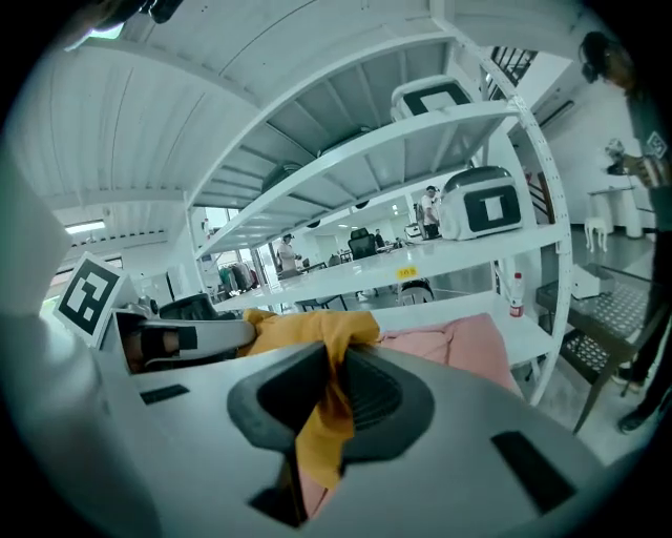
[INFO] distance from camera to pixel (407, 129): 14.2 in
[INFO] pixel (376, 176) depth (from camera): 28.7 in
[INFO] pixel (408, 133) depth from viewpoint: 14.6 in
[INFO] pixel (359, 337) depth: 4.0 in
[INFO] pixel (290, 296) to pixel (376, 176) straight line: 28.2 in
